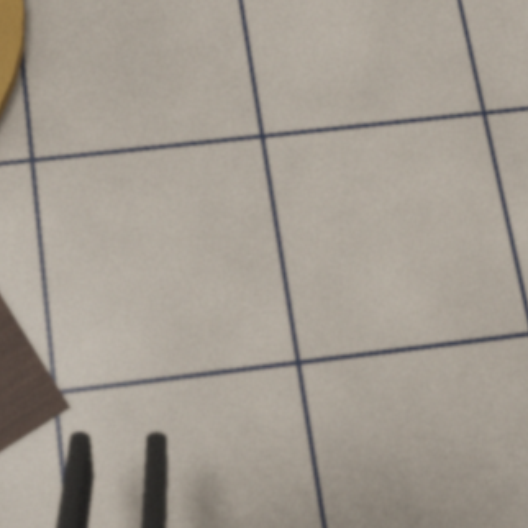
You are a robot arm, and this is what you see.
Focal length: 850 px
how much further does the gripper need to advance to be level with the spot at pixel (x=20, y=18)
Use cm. approximately 9.3 centimetres
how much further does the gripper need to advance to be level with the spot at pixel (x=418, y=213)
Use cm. approximately 6.9 centimetres
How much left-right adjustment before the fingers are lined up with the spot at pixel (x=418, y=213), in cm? right: 6.0 centimetres
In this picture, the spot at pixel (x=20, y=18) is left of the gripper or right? left
